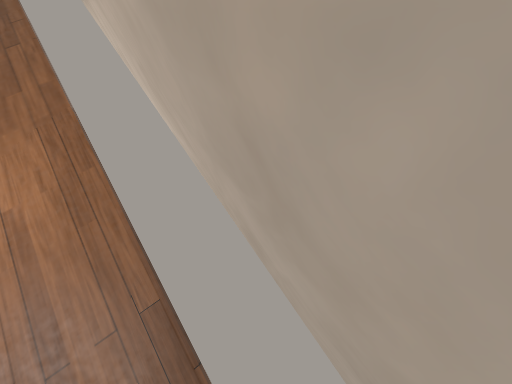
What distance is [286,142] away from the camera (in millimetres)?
266

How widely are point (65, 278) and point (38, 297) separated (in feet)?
0.525

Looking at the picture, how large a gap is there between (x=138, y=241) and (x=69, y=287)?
0.441 meters

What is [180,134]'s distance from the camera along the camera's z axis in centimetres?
130.7

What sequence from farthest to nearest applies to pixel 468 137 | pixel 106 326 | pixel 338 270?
pixel 106 326 > pixel 338 270 > pixel 468 137

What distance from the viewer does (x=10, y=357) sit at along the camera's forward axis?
118.0cm

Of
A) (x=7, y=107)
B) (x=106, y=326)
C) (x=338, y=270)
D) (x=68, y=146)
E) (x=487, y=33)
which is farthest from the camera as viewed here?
(x=7, y=107)

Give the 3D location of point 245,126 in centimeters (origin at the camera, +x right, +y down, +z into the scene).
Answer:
(-1.7, -10.4, 35.1)

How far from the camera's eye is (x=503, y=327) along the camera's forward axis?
5.93 inches

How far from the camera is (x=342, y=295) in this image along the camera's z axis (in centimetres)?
40.4

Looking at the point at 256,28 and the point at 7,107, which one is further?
the point at 7,107

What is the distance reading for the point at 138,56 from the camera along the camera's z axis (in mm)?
978

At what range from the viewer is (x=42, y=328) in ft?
4.049

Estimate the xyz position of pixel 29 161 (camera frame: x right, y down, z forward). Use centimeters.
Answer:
(-169.9, -22.9, 166.0)

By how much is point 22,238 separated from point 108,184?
595 mm

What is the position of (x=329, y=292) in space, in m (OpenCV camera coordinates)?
(0.155, 0.212, 0.466)

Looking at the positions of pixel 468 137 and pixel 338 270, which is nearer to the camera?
pixel 468 137

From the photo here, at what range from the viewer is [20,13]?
7.845 ft

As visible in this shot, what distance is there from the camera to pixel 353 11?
12.1cm

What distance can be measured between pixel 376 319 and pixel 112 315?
1.458m

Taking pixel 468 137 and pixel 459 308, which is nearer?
pixel 468 137

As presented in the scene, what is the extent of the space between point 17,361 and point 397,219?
6.278 ft

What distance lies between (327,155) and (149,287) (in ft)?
4.746
